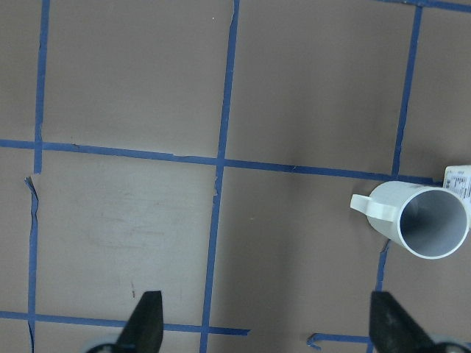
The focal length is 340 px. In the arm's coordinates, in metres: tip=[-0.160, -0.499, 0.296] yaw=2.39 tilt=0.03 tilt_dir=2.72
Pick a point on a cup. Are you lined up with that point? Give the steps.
Cup: at (424, 218)
Going straight down, the gripper lands at: (240, 199)
Offset right in the image ≈ 0.238 m
Offset up in the image ≈ -0.025 m
Image right, in the arm's axes = (cos(yaw), sin(yaw)) = (cos(2.39), sin(2.39)) = (-0.731, 0.683)
Image up, in the arm's axes = (-sin(yaw), cos(yaw)) = (-0.683, -0.731)
Move = offset right × image right + offset up × image up = 0.238 × (-0.731, 0.683) + (-0.025) × (-0.683, -0.731) = (-0.157, 0.181) m
Goal = tip + move = (-0.160, -0.499) + (-0.157, 0.181) = (-0.317, -0.318) m
Length of the move = √((-0.157)² + 0.181²) = 0.240 m
Lined up (within 0.02 m)? 0.240 ≥ 0.02, so no
